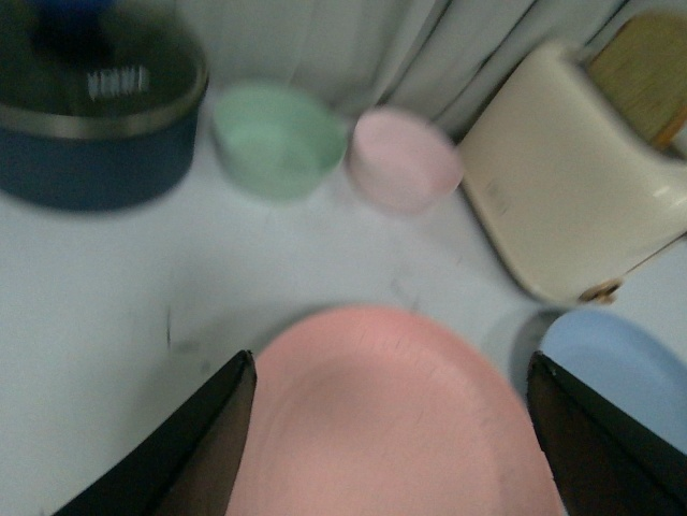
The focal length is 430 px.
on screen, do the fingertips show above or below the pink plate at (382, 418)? above
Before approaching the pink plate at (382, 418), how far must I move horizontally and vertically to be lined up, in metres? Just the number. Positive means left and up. [-0.018, -0.170]
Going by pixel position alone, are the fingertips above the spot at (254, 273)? no
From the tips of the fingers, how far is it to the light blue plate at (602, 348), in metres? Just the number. 0.415
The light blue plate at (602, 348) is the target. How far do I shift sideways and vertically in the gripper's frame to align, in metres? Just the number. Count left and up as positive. [-0.252, -0.217]
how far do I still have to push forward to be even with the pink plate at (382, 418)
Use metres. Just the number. 0.125
